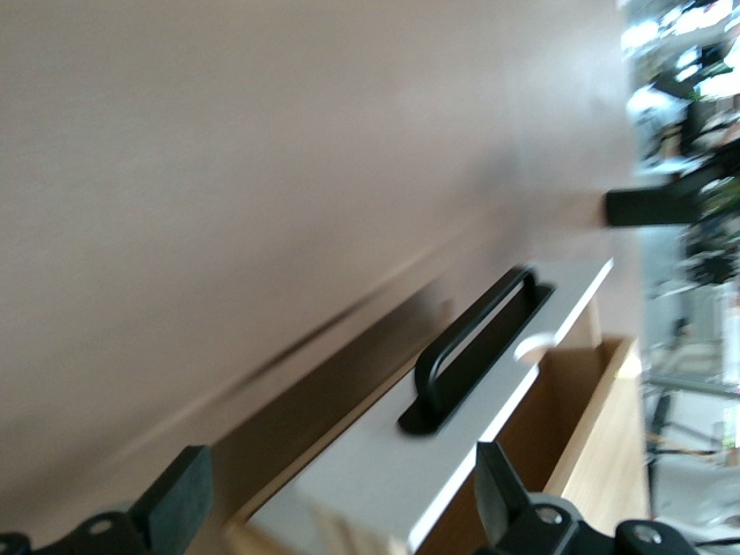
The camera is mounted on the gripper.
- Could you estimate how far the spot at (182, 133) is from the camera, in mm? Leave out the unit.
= 306
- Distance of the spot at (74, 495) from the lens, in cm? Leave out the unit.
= 26.4
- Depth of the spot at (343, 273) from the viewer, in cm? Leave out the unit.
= 42.3
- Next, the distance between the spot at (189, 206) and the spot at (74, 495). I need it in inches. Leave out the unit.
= 7.6
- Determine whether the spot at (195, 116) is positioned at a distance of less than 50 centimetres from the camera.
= Yes.
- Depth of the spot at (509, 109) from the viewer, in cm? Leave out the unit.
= 67.4
